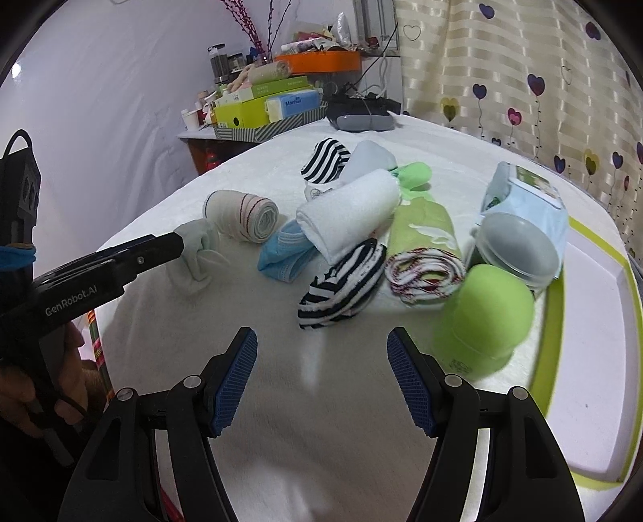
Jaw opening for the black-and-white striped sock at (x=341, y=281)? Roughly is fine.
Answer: about 36 millimetres
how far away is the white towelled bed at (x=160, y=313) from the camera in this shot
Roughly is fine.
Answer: about 191 millimetres
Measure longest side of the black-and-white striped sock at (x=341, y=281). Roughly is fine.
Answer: about 74 millimetres
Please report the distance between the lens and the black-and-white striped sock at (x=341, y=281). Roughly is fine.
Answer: about 160 millimetres
